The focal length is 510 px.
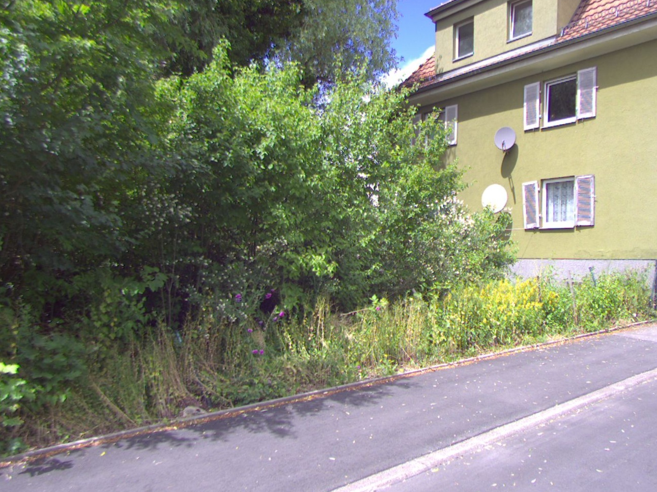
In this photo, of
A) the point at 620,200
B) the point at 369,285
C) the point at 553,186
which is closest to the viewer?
the point at 369,285

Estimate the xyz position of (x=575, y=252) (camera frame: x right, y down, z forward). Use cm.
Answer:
(658, 17, 1331)

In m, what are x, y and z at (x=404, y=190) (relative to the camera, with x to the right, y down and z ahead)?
(1.28, -0.91, 8.53)

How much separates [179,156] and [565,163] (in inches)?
457

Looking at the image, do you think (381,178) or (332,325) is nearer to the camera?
(332,325)

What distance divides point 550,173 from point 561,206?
935 millimetres

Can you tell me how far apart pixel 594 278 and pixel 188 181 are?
8.74 meters

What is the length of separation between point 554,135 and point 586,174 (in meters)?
1.46

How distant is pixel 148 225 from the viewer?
579 cm

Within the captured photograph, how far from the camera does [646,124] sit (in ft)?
39.5

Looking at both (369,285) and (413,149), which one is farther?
(369,285)

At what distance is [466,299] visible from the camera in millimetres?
7614

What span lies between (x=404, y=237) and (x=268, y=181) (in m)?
3.29

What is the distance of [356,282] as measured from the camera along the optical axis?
23.0ft

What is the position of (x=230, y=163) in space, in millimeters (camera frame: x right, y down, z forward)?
(-1103, -900, 5750)

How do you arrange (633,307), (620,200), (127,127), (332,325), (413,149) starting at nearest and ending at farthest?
(127,127), (332,325), (413,149), (633,307), (620,200)

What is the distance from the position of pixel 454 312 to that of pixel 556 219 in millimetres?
8249

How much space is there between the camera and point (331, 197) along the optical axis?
709 cm

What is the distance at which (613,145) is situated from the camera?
1265 cm

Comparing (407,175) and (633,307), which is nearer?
(407,175)

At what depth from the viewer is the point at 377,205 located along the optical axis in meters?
8.96

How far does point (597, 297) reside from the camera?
33.7 ft

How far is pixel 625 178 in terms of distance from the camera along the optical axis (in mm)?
12407
